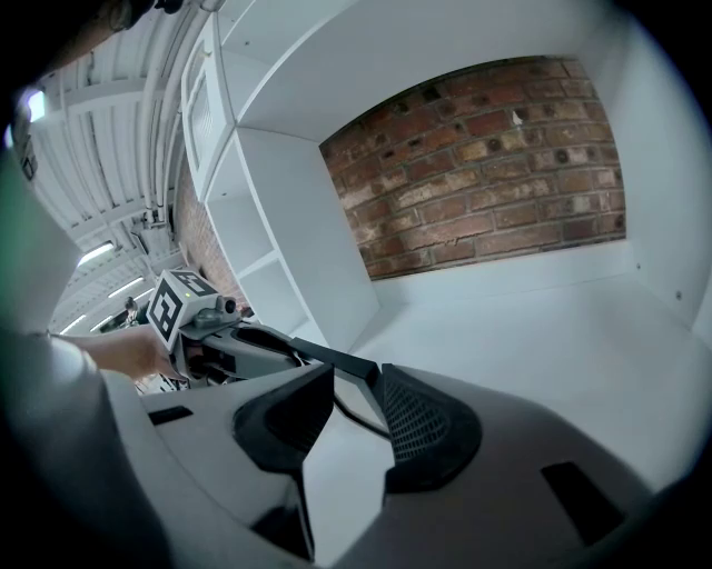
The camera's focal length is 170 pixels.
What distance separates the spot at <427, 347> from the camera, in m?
0.292 m
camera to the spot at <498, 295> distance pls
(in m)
0.324 m
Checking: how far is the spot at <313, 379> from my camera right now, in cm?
8.0 cm
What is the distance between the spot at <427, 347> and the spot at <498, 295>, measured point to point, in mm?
221 mm
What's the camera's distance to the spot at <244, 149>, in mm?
212 mm
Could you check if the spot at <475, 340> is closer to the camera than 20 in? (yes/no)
Yes
